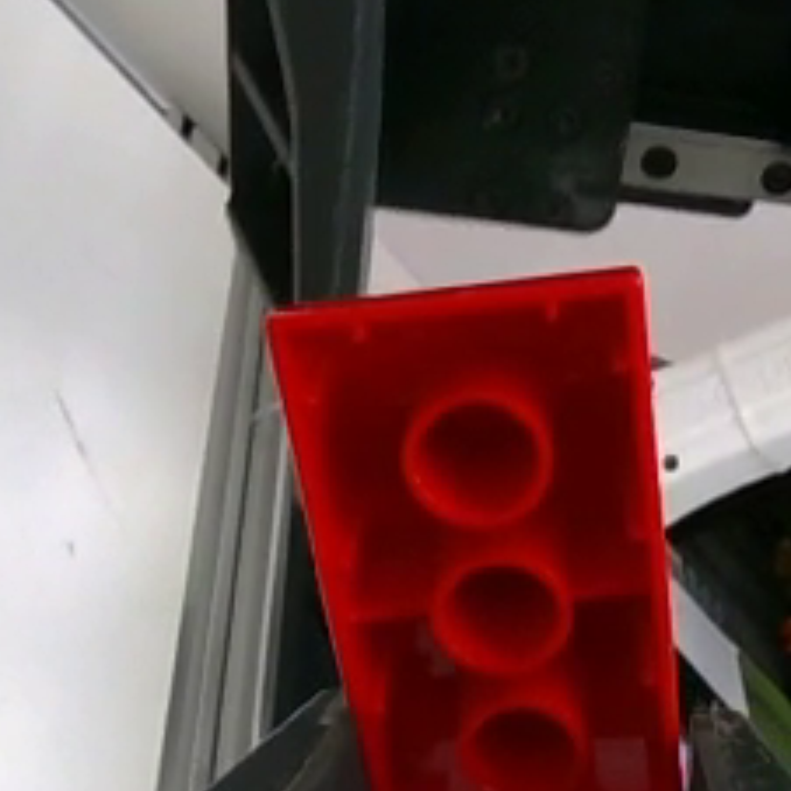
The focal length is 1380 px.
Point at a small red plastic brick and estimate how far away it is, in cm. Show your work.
Position in the image: (481, 586)
Endpoints: (323, 603), (667, 569)
Span in the image = sqrt((667 - 323)^2 + (603 - 569)^2) = 346 px
True span: about 3.2 cm
Depth = focal length * true span / span in the image = 1380 * 3.2 / 346 = 12.8 cm
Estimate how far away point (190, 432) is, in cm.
61.6
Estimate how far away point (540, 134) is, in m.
0.211
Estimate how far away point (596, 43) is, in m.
0.200
